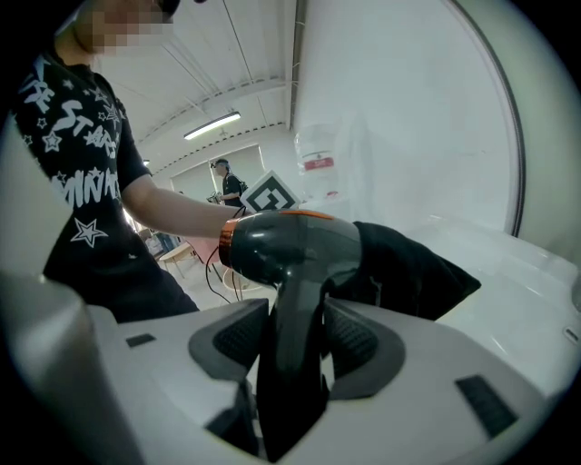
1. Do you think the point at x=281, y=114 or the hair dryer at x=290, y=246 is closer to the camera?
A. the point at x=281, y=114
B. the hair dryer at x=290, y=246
B.
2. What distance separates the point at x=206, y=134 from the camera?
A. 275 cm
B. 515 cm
A.
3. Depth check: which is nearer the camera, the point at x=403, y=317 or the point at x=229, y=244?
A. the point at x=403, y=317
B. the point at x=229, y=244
A.
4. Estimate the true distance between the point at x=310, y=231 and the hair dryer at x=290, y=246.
2 cm
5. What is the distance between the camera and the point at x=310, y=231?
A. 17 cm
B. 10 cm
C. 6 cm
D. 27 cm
B.
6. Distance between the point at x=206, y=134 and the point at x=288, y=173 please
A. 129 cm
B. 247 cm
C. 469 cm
B.
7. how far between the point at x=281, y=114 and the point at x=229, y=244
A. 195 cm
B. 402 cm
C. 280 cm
B.
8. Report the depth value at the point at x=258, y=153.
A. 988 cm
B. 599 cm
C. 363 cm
C.
